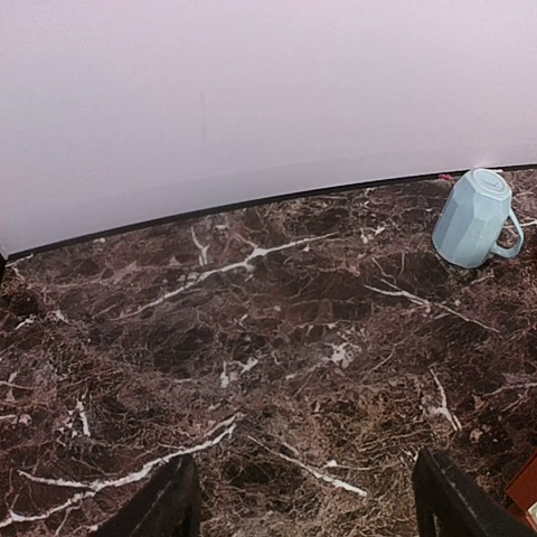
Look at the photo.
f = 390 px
**Question:** How far does the arm still need to advance before the fingertips are even with the light-blue mug?
Options: 0.334 m | 0.168 m
**Answer:** 0.334 m

**Question:** Compared with the jaws, is the light-blue mug on the left or the right?
Options: left | right
**Answer:** right

